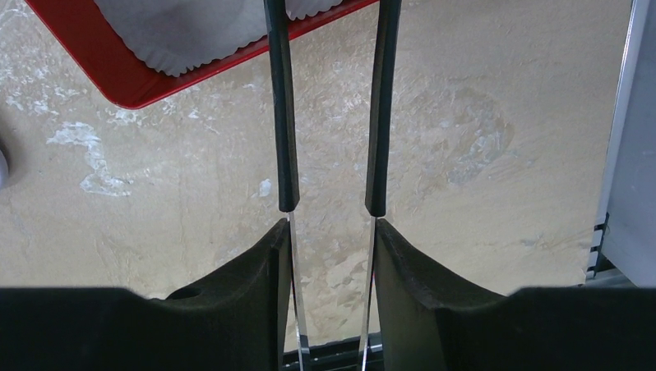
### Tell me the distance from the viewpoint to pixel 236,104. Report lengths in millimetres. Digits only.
224

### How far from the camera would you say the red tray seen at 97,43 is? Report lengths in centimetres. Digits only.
16.0

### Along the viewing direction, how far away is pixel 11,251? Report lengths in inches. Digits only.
11.2

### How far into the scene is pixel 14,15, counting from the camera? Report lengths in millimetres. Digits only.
192

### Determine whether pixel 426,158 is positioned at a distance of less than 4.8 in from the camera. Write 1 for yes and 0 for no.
0

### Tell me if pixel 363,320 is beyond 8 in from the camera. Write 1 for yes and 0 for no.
1

